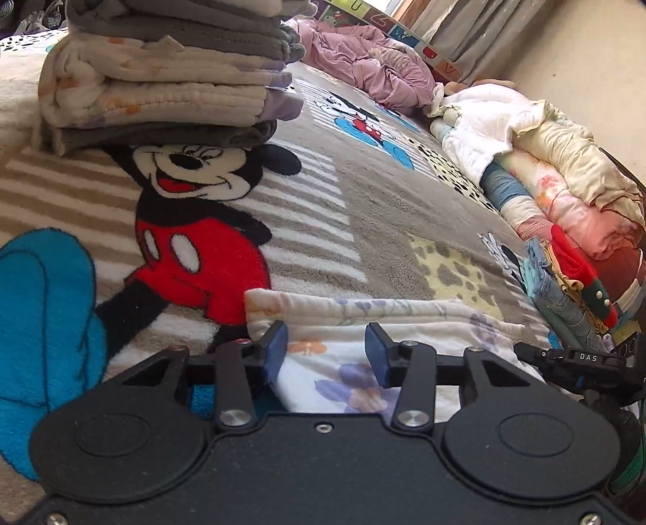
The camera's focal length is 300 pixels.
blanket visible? yes
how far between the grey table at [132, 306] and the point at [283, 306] I can't spot any grey table.
